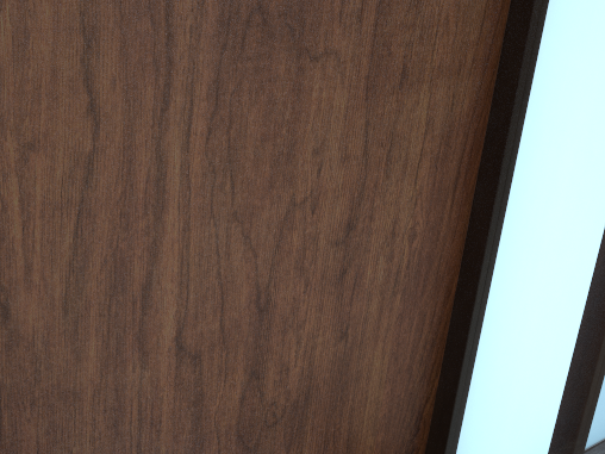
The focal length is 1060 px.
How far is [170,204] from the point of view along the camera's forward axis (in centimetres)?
140

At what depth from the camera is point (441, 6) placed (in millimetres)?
1595

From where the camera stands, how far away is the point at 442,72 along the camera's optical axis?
5.44 ft

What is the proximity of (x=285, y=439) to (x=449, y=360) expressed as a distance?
381 mm

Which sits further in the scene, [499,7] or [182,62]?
[499,7]

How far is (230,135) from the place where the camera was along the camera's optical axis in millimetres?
1417

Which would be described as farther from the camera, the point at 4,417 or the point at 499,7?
the point at 499,7

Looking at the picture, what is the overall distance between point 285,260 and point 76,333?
36cm

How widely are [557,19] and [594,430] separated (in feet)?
2.21

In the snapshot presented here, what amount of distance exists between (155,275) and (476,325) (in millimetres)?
729

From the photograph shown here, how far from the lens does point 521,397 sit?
189 cm

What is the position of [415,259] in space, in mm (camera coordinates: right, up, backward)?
(190, -54, -1811)

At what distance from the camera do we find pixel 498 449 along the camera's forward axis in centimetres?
196

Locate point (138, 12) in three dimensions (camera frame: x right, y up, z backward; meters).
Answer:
(-0.19, 0.25, -1.24)

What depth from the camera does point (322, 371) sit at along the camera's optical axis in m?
1.77

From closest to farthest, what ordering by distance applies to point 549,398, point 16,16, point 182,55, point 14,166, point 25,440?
point 16,16 < point 14,166 < point 182,55 < point 25,440 < point 549,398

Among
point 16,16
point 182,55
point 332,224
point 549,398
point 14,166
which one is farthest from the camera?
point 549,398

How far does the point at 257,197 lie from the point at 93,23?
1.30 ft

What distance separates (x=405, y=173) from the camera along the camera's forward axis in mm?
1700

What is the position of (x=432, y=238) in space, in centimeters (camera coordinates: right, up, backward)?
(22, -2, -182)

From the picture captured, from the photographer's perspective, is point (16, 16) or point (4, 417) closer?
point (16, 16)

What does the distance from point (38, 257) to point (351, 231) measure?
1.83 ft

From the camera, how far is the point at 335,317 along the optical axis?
1731mm
